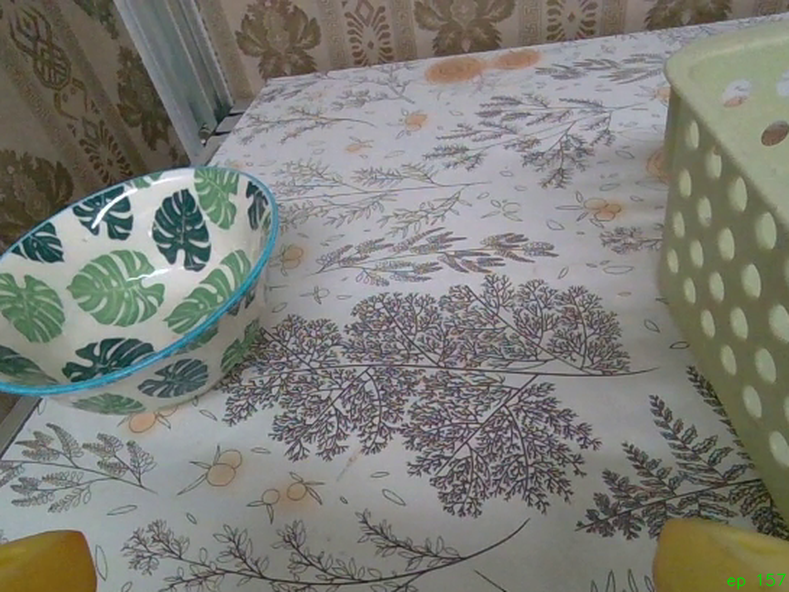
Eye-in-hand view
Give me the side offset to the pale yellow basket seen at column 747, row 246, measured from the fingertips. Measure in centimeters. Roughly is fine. Estimate: 9 cm right.
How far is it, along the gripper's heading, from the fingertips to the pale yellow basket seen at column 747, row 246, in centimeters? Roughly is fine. 6 cm more.
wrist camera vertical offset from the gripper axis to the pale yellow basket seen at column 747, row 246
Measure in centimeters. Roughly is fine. Estimate: 4 cm up.
